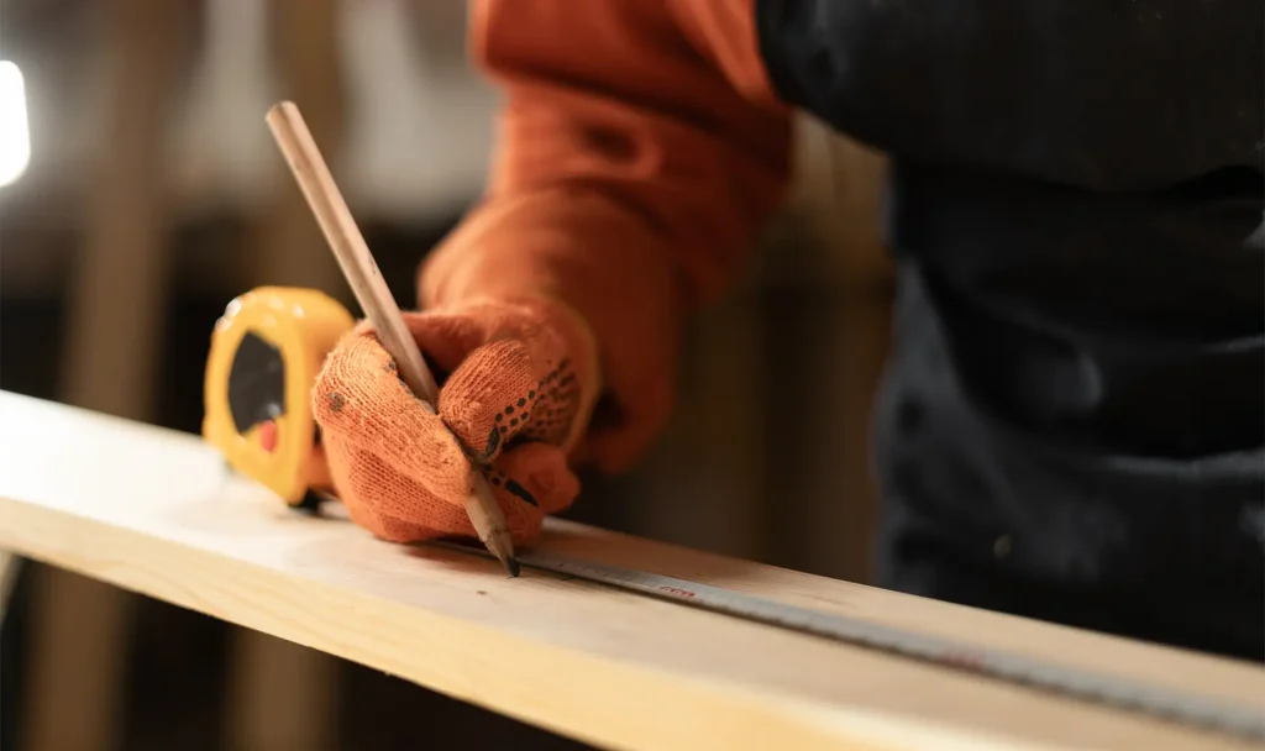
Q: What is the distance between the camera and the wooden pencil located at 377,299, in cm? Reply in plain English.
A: The wooden pencil located at 377,299 is at a depth of 43 centimetres.
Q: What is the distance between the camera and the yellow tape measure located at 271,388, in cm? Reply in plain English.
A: The yellow tape measure located at 271,388 is at a depth of 48 centimetres.
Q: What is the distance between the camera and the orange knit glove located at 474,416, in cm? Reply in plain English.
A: The orange knit glove located at 474,416 is at a depth of 41 centimetres.
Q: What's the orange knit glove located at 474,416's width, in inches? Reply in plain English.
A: To fit around the orange knit glove located at 474,416, the fingers should spread 4 inches.
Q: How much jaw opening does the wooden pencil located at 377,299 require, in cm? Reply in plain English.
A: The wooden pencil located at 377,299 is approximately 1 centimetre in width.
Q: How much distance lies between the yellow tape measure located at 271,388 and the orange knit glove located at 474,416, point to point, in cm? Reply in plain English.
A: The yellow tape measure located at 271,388 and the orange knit glove located at 474,416 sit about 11 centimetres from each other.
